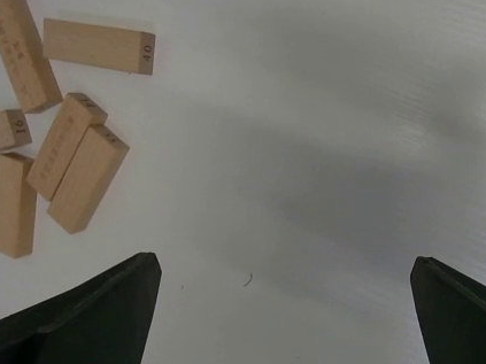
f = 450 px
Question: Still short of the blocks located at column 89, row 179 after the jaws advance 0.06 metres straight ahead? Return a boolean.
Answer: True

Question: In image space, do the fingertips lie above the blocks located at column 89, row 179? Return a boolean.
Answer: False.

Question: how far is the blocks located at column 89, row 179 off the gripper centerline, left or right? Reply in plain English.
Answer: The off-center distance of the blocks located at column 89, row 179 from the gripper centerline is 12.8 centimetres left.

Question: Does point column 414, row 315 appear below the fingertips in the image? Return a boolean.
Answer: True.

